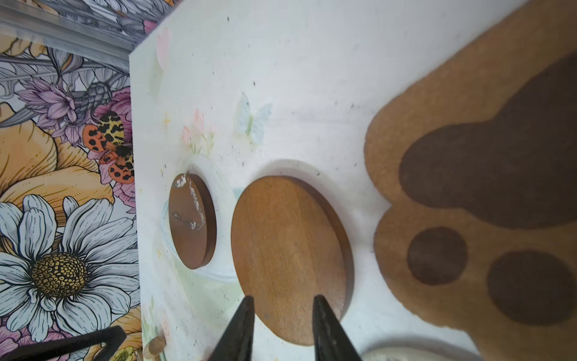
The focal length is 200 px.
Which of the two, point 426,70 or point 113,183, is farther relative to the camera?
point 113,183

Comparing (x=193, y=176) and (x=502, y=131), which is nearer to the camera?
(x=502, y=131)

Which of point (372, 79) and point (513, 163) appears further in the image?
point (372, 79)

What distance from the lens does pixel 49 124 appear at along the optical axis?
390 millimetres

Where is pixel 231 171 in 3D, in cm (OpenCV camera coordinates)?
(-4.9, -1.7, 19.2)

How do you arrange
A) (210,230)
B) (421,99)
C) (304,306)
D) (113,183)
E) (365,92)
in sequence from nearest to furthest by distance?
(421,99), (365,92), (304,306), (210,230), (113,183)

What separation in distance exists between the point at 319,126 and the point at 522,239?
0.097 metres

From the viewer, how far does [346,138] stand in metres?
0.114

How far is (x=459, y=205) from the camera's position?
0.261 ft

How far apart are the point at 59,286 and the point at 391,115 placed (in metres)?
0.676

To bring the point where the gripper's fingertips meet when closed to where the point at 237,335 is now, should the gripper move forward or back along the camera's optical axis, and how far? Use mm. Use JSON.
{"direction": "back", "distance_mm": 25}

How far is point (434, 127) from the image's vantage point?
0.273ft

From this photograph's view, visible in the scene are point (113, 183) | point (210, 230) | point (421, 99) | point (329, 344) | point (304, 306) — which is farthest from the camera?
point (113, 183)

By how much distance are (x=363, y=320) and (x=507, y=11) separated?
5.46 inches

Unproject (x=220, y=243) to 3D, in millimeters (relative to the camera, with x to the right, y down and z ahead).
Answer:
(-66, 52, 215)

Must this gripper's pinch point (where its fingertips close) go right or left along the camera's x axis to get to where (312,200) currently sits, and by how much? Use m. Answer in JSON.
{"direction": "right", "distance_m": 0.019}

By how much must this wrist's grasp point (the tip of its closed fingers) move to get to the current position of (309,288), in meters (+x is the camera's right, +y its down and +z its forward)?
(0.018, 0.006, 0.031)

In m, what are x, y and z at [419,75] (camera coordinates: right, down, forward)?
(0.061, -0.048, 0.090)

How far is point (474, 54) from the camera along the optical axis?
7.4cm

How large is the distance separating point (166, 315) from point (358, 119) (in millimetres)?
429

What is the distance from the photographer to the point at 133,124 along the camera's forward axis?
415mm

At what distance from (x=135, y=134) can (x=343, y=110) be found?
1.489 ft

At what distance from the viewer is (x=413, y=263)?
91 millimetres

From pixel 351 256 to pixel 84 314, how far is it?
0.667 m

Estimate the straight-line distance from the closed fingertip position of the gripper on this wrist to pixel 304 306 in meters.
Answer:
0.043

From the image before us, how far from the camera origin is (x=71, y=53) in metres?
0.392

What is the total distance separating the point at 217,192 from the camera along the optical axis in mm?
213
